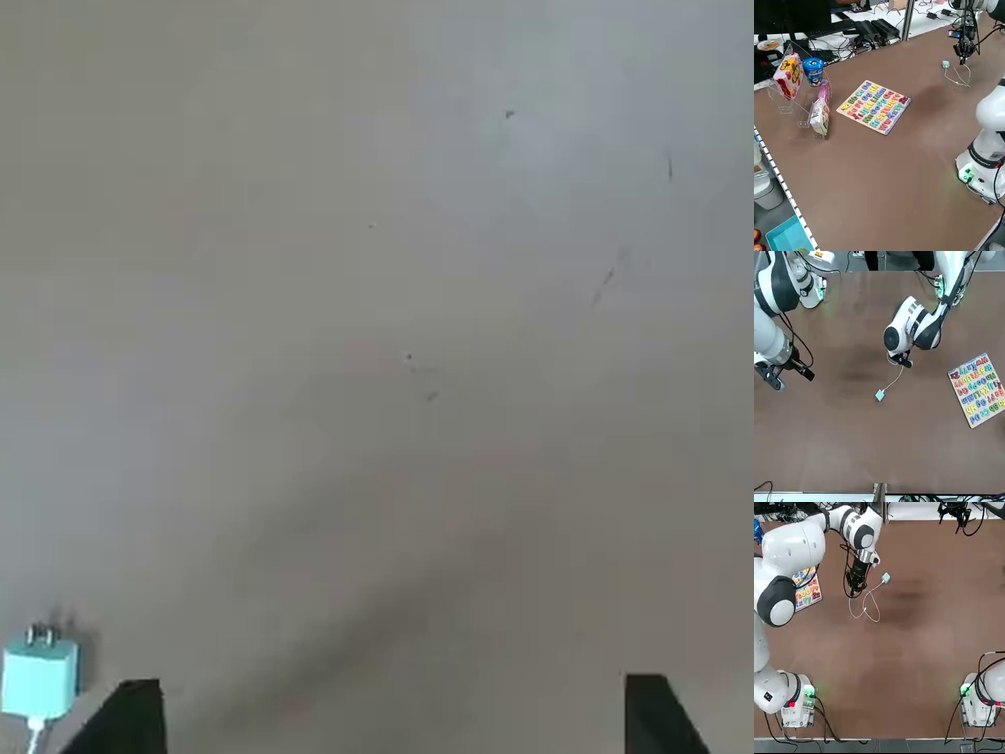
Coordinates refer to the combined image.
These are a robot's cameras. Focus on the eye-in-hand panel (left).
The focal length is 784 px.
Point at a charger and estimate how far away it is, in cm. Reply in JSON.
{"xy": [37, 680], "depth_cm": 50.1}
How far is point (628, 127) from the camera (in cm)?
45.6
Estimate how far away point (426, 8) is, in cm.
44.4
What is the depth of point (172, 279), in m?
0.48
